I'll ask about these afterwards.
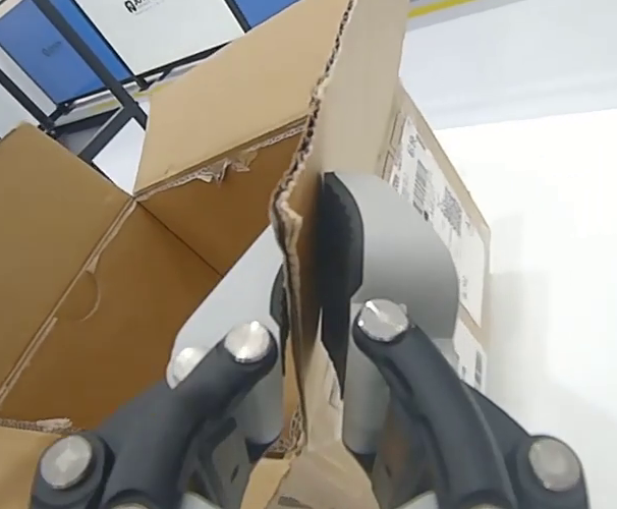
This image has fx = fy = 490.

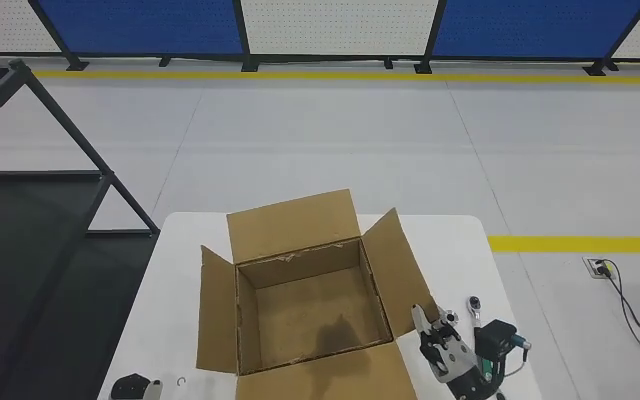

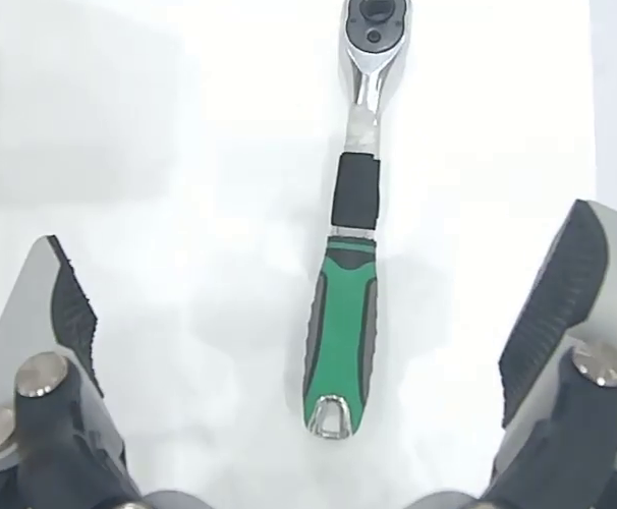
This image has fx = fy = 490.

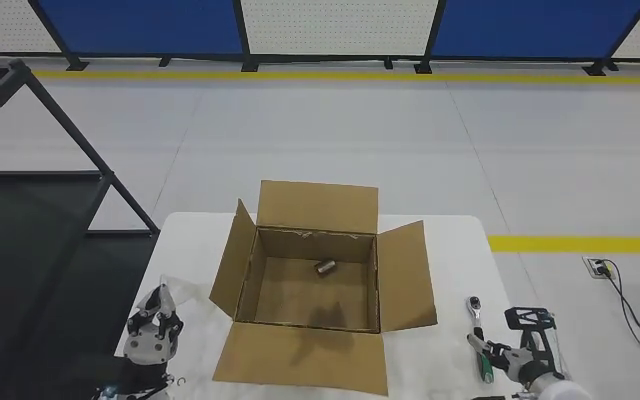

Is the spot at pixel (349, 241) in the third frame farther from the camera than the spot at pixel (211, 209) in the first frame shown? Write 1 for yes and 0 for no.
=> 0
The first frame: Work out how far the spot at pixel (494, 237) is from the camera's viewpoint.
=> around 44.2 cm
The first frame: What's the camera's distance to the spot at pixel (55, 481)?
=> around 7.6 cm
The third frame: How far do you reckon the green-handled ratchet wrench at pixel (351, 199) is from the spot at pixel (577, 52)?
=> around 13.3 cm
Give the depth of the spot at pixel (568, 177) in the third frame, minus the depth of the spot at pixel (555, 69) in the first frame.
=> -131.3 cm
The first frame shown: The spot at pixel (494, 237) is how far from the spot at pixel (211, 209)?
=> around 25.0 cm
